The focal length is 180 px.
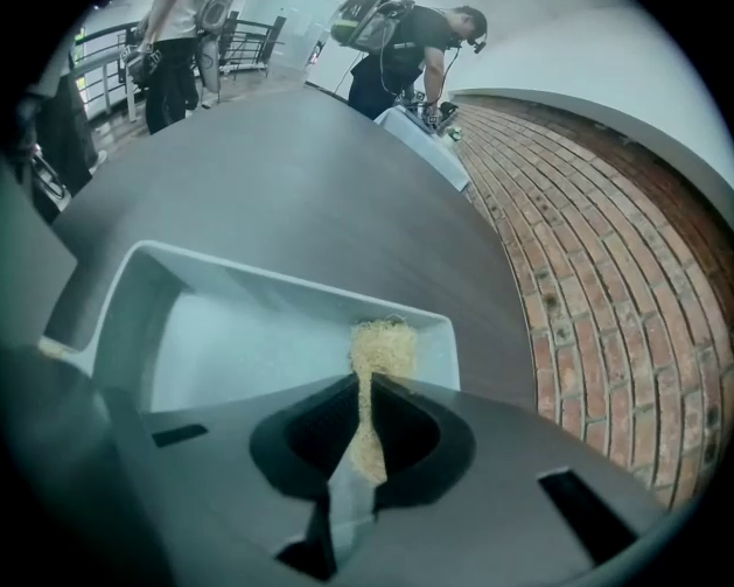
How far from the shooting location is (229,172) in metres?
0.113

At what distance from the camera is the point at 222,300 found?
8.8 cm

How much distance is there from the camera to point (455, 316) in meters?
0.204

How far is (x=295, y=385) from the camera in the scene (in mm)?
95

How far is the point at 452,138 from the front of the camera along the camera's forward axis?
0.953 m

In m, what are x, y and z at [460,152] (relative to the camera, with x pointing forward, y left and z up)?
(1.064, -0.740, 1.104)

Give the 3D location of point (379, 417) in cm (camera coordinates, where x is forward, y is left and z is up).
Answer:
(9.6, -0.8, -7.6)

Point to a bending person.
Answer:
[412,47]

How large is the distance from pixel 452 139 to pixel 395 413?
1.594 m

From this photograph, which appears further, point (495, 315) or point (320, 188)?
point (495, 315)

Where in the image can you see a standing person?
(170,53)

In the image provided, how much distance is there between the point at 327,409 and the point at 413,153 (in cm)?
55.9

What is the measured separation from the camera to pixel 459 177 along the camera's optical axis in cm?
84.2

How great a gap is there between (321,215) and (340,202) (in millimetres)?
33

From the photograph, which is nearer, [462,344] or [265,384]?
[265,384]

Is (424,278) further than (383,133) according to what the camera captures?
No

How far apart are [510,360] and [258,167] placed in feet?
1.502

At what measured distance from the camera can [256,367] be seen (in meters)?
0.087

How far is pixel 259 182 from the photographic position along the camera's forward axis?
0.417ft
